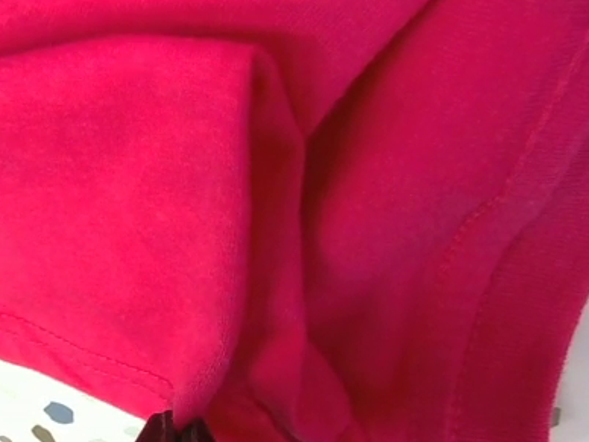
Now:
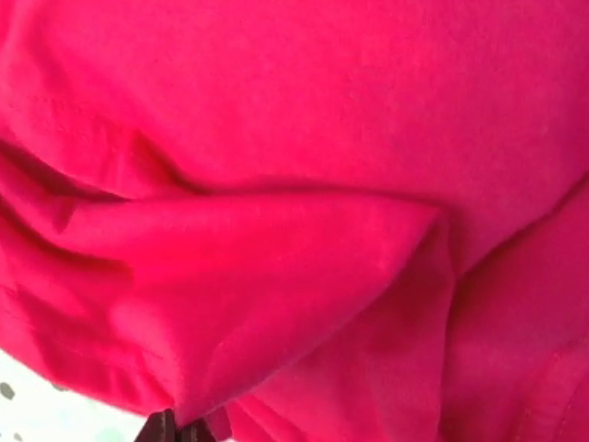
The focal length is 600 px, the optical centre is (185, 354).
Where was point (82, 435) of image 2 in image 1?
out of view
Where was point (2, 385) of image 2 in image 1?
out of view
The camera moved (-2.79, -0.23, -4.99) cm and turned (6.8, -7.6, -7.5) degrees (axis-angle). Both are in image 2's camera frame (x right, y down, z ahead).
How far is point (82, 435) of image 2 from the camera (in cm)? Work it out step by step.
Same point in image 1: out of view, so can't triangulate
Depth by eye ≈ 33.2 cm
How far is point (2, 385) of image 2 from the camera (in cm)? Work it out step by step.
Same point in image 1: out of view, so can't triangulate
Depth by eye ≈ 35.6 cm
